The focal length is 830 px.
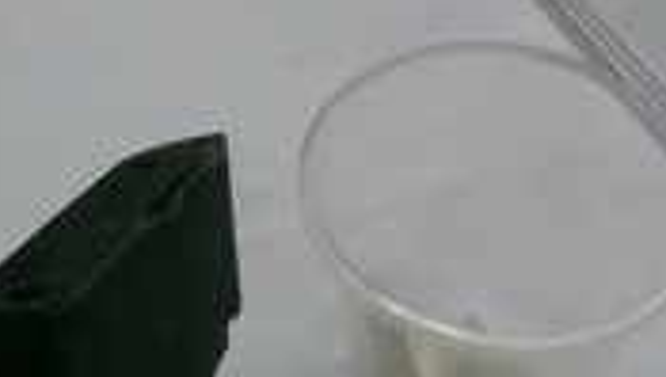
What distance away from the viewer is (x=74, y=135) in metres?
0.28

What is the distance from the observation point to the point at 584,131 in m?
0.17

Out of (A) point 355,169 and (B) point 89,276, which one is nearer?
(B) point 89,276

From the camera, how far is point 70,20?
31.7 cm

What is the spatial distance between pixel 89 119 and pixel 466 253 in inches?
5.66

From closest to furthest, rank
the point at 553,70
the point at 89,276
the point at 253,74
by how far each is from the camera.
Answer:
1. the point at 89,276
2. the point at 553,70
3. the point at 253,74

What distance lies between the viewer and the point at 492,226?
193mm

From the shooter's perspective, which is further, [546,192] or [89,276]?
[546,192]

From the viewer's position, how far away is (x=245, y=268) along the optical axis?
0.804 ft

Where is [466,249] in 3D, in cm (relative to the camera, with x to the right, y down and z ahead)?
(3.3, 1.5, 20.0)

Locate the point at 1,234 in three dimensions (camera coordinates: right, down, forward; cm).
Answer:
(-9.2, 1.2, 25.5)

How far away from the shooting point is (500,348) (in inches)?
4.83

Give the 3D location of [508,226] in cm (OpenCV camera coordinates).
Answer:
(4.2, 0.9, 19.2)

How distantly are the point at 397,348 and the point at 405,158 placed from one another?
4.9 centimetres

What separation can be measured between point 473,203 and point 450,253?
0.02m

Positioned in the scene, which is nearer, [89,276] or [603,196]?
[89,276]

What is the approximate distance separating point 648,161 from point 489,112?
0.120 ft

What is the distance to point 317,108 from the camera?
28.7 centimetres

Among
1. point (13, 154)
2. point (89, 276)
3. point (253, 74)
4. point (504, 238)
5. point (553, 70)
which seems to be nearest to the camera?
point (89, 276)

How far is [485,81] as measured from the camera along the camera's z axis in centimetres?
16.8

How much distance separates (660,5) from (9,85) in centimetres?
21.8

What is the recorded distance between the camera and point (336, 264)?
0.13m

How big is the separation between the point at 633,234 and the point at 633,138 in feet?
0.06
